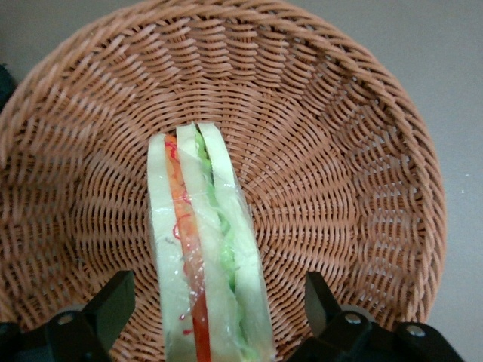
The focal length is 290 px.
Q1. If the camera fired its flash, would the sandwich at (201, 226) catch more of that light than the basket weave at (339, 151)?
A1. Yes.

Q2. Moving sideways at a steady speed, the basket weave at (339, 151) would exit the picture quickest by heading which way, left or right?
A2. Right.

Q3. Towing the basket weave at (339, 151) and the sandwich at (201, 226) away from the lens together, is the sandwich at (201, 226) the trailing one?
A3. Yes.

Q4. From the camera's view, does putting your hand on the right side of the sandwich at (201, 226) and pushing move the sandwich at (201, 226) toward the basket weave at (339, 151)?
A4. No.

